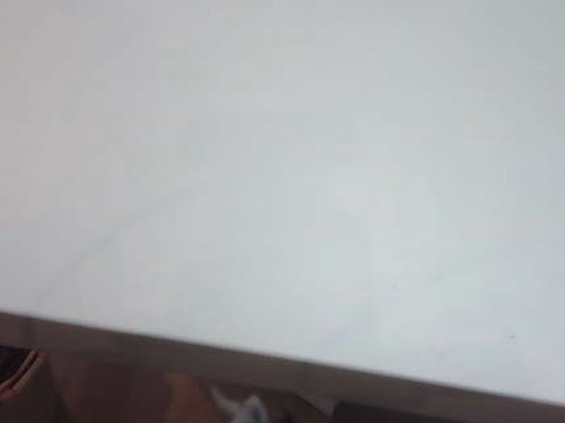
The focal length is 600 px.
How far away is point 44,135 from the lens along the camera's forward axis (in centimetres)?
28.8

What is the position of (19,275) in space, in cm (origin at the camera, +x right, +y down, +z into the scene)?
(-9.8, 2.4, 23.5)

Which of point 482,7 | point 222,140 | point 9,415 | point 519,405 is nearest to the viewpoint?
point 519,405

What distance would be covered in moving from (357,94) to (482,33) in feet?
0.394

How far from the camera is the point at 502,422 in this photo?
222mm

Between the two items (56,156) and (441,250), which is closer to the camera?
(441,250)

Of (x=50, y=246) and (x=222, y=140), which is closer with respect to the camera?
(x=50, y=246)

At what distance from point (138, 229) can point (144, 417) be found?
0.799 meters

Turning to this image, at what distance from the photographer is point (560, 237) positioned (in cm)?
27.0

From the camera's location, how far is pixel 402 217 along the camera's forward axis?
0.886ft

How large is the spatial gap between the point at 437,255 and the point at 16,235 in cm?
17.2

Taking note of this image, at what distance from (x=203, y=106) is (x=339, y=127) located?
0.071 meters

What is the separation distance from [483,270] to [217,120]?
148 mm

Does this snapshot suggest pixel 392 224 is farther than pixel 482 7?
No

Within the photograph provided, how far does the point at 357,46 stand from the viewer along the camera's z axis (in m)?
0.364

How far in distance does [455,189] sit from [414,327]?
0.084m

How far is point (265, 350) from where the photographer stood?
0.723ft

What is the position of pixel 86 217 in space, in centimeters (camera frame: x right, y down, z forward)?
(-8.1, 0.2, 25.6)

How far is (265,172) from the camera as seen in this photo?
0.283 meters

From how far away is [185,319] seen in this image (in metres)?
0.227

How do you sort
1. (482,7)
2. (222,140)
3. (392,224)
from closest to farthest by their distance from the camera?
(392,224) < (222,140) < (482,7)

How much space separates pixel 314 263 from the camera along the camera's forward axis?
24.8cm

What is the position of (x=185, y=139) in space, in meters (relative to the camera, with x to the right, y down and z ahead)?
(-0.047, -0.035, 0.294)
